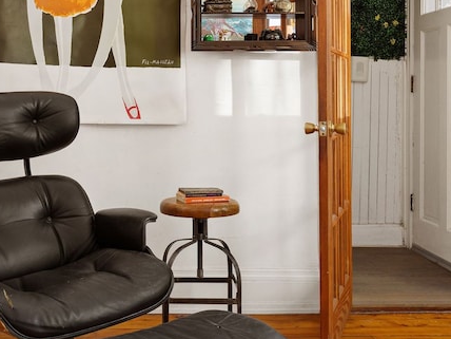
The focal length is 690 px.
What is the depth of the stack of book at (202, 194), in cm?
303.9
